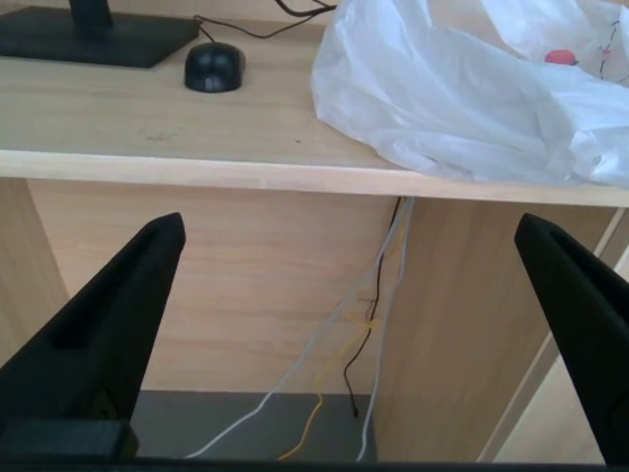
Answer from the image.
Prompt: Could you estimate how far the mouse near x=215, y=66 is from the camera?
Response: 37.1 centimetres.

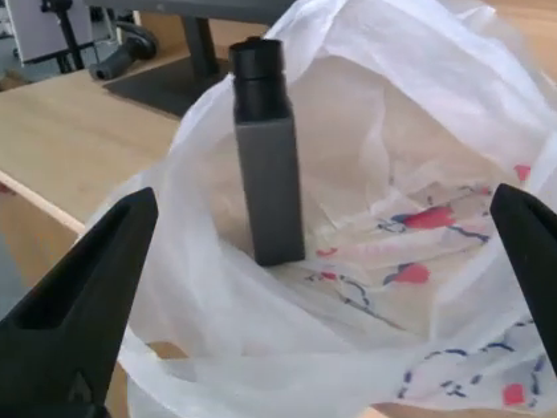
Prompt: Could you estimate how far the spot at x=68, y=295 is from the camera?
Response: 8.7 centimetres.

